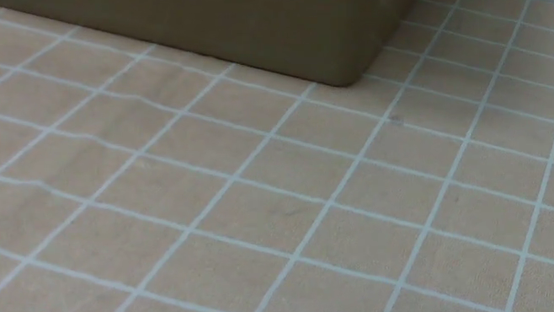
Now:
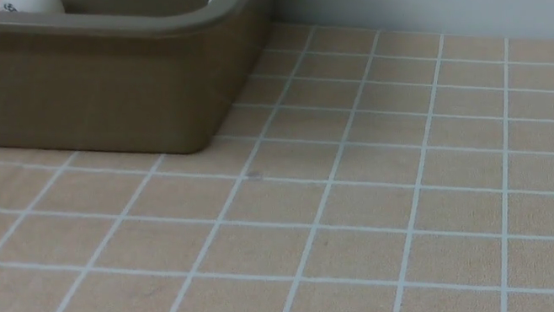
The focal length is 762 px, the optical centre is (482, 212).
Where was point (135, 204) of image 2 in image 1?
[282, 125]
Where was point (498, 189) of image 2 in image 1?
out of view
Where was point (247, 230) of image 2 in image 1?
[383, 171]
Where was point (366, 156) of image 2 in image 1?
[504, 121]
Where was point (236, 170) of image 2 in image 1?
[379, 111]
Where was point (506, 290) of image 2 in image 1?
out of view
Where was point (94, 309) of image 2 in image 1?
[236, 218]
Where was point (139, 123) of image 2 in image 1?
[298, 48]
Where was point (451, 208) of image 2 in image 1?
out of view
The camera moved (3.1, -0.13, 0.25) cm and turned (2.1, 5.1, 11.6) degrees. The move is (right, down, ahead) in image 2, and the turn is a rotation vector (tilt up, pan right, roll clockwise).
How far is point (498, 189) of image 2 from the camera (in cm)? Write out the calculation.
Same point in image 1: out of view, so can't triangulate
Depth: about 42.1 cm
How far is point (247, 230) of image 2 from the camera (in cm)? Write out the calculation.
Same point in image 1: (383, 171)
Lens distortion: small
Corrected for the turn = (383, 171) rotated by (-2.1, -5.1, -11.6) degrees = (310, 226)
Shift in x = 310 - 247 = 63 px
Pixels from centre = 310 - 482 = -172 px
Depth = (focal length * move right - pixels from centre * move ahead) / shift = (762 * 3.1 - (-172) * 0.25) / 63 = (2362.2 - (-43)) / 63 = 2405.2 / 63 = 38.2 cm
